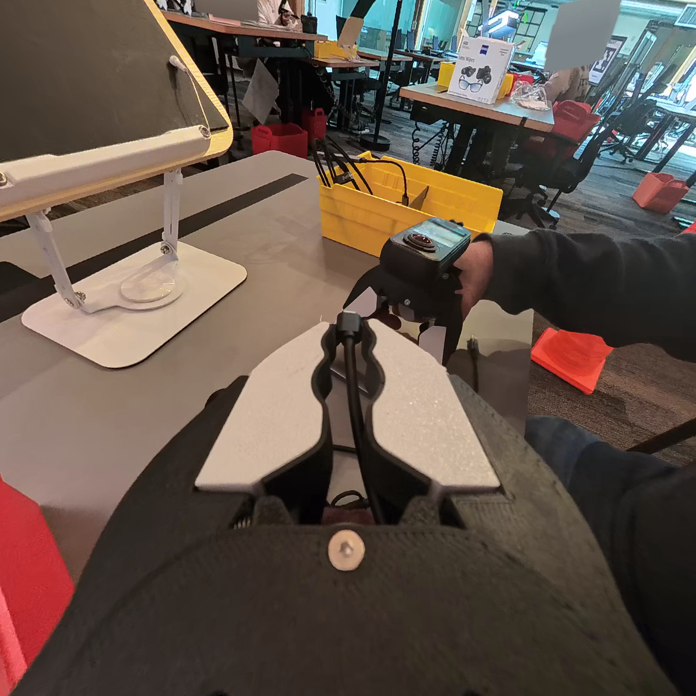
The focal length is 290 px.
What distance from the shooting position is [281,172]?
742 millimetres

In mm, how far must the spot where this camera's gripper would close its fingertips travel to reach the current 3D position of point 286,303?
289

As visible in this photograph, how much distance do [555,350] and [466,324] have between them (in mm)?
1253

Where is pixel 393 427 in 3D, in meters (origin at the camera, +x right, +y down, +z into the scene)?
(0.012, 0.021, 0.075)

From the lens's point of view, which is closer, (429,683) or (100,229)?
(429,683)

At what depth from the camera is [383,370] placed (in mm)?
96

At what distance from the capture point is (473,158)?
7.697 feet

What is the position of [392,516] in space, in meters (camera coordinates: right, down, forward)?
(0.038, 0.142, 0.247)

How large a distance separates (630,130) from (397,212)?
6385 mm

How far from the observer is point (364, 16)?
272.5 cm

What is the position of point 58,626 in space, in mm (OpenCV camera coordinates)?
(-44, 43, 45)

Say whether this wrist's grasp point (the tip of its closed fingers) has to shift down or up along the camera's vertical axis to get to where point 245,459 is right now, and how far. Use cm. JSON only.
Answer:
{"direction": "down", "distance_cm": 3.7}

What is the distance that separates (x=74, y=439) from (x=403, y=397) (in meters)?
0.319

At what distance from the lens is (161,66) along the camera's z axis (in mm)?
310

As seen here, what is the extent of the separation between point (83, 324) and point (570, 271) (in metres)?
0.549

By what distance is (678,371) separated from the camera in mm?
1507

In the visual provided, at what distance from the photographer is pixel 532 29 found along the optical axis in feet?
16.010

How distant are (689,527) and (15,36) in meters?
0.618

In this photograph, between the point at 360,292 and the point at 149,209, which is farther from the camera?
the point at 149,209

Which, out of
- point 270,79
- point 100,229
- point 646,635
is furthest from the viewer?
point 270,79

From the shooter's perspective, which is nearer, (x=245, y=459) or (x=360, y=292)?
(x=245, y=459)

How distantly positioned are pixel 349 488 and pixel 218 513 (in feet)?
0.736

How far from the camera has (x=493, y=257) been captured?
1.044 ft

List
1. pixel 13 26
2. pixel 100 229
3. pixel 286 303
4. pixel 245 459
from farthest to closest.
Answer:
pixel 100 229 → pixel 286 303 → pixel 13 26 → pixel 245 459

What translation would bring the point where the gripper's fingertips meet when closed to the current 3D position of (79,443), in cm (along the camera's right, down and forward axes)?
(-23.7, 9.4, 11.5)

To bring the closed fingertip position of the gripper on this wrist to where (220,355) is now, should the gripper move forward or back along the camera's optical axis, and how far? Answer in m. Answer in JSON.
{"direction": "forward", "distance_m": 0.198}

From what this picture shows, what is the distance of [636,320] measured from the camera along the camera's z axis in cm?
31.6
